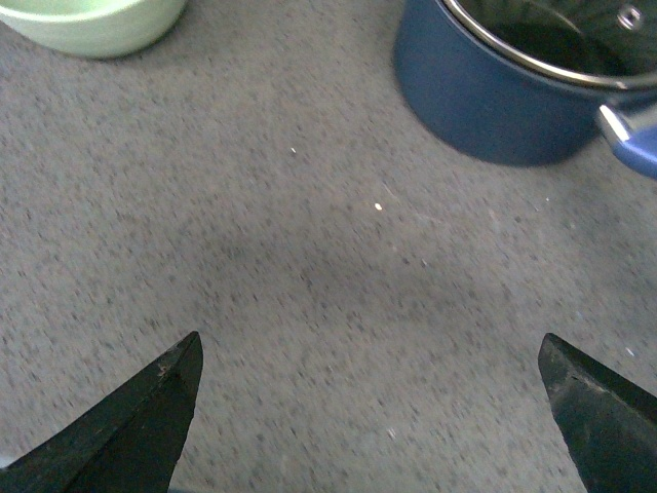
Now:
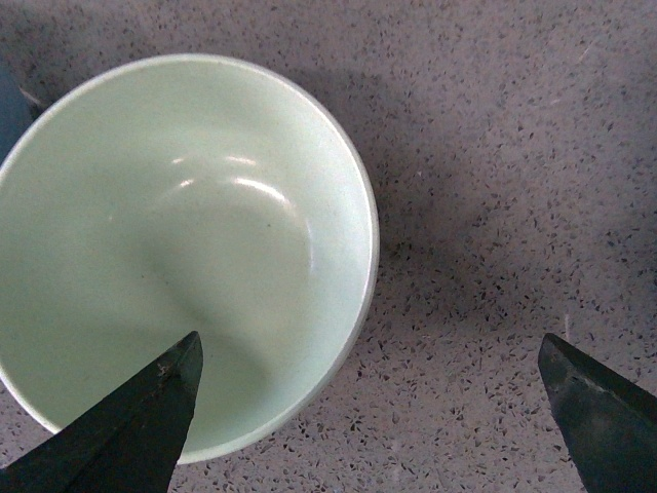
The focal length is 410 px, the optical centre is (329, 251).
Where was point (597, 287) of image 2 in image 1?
[340, 37]
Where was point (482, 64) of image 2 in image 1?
out of view
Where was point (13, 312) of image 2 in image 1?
out of view
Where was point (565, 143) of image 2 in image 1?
out of view
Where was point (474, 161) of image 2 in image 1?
out of view
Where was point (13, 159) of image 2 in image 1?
out of view
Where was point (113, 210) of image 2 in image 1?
out of view
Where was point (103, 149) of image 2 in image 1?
out of view
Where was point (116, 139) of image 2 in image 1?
out of view
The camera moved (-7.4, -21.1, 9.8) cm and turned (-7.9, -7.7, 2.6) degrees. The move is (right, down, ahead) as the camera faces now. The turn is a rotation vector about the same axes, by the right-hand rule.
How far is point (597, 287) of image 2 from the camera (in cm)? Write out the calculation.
Match in image 1: (340, 37)
Lens distortion: small
Corrected for the turn = (340, 37) rotated by (7.9, 7.7, -2.6) degrees = (387, -46)
Shift in y = -46 − 287 = -333 px
Pixels from centre = -46 − 251 = -297 px
Depth = (focal length × move down − pixels from centre × move ahead) / shift = (410 × (-21.1) − (-297) × 9.8) / (-333) = (-8651 − (-2910.6)) / (-333) = -5740.4 / (-333) = 17.2 cm
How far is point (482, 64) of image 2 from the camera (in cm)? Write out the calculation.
Match in image 1: out of view, so can't triangulate
Depth by eye ≈ 18.9 cm
